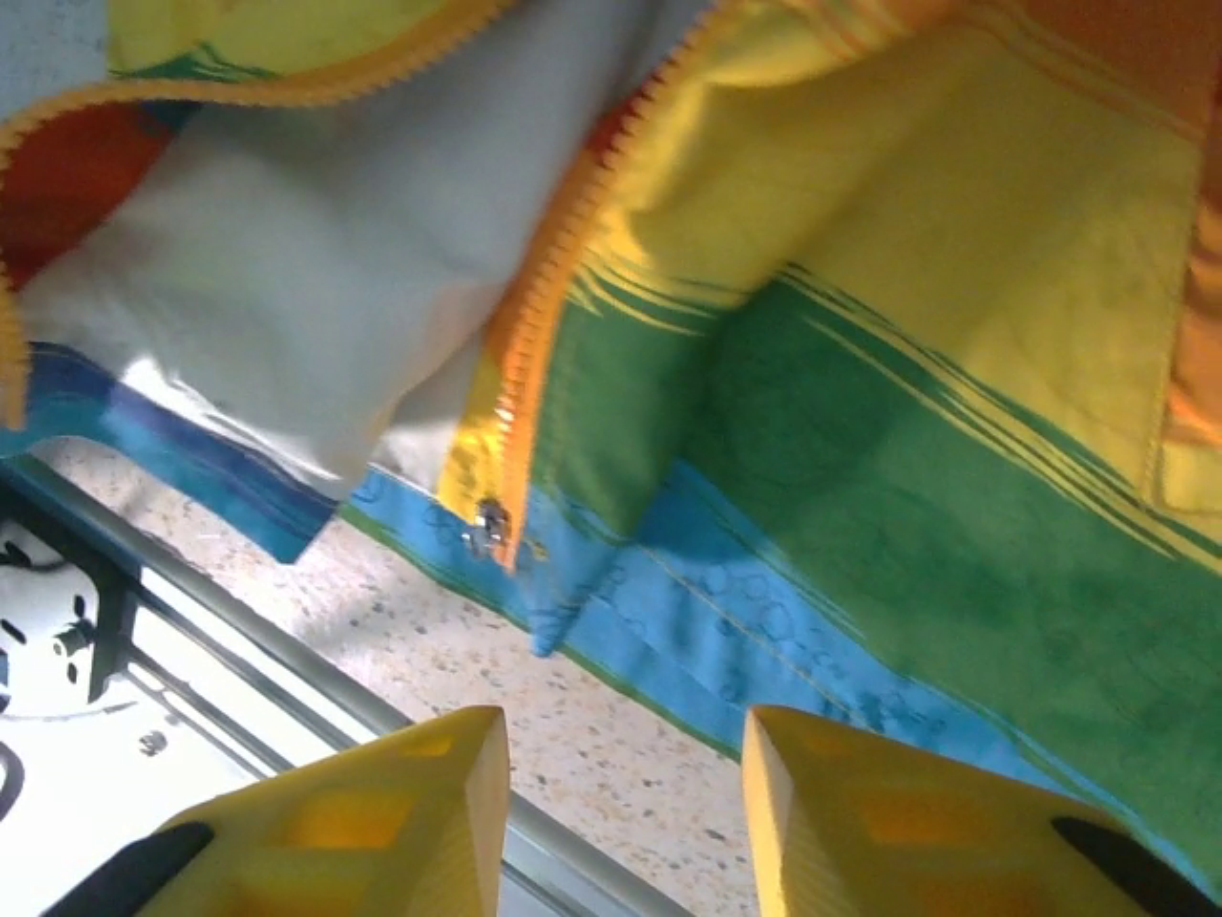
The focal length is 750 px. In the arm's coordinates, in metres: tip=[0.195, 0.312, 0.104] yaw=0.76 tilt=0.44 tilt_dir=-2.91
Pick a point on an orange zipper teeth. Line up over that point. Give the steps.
Orange zipper teeth: at (333, 85)
Going straight down, the gripper lands at: (768, 527)
Error right in the image: about -0.074 m
Error up in the image: about 0.092 m
Image right, in the arm's axes = (cos(yaw), sin(yaw)) = (cos(0.76), sin(0.76)) = (0.725, 0.689)
Image up, in the arm's axes = (-sin(yaw), cos(yaw)) = (-0.689, 0.725)
Move = error right * image right + error up * image up = -0.074 * (0.725, 0.689) + 0.092 * (-0.689, 0.725) = (-0.117, 0.016) m
Goal = tip + move = (0.195, 0.312) + (-0.117, 0.016) = (0.078, 0.328) m
Length of the move = sqrt((-0.117)^2 + 0.016^2) = 0.118 m
Lined up already (within 0.02 m)? 0.118 >= 0.02, so no
